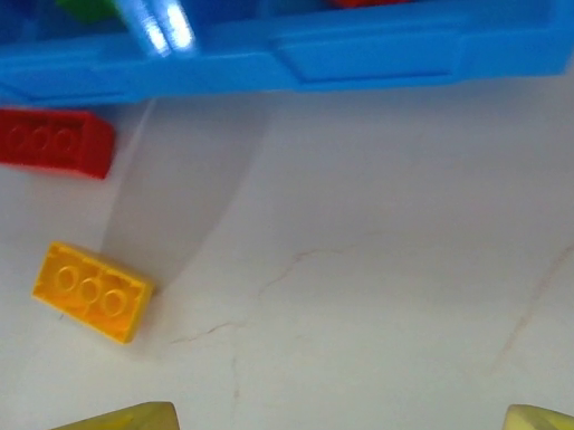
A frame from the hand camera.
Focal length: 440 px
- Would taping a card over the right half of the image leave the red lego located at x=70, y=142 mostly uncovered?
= yes
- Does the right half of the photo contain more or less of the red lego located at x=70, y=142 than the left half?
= less
